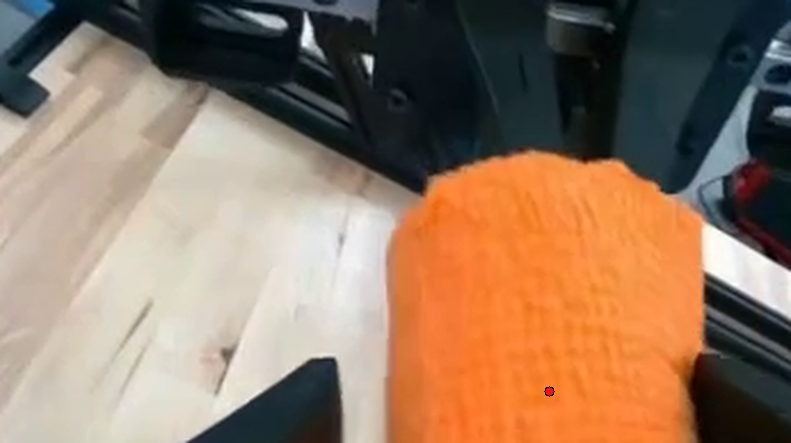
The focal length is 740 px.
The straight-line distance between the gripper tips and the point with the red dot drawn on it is two centimetres.
